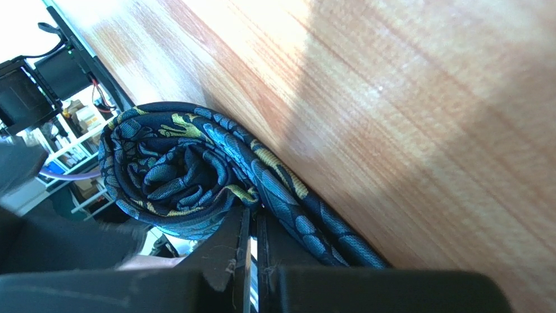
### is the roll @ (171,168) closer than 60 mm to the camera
no

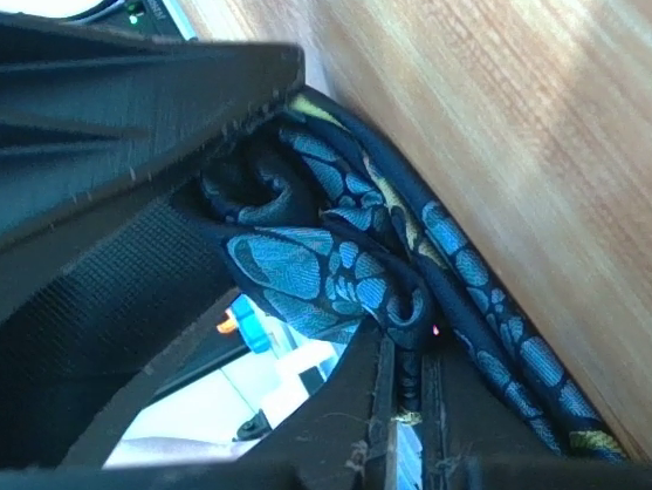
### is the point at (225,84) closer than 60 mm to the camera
no

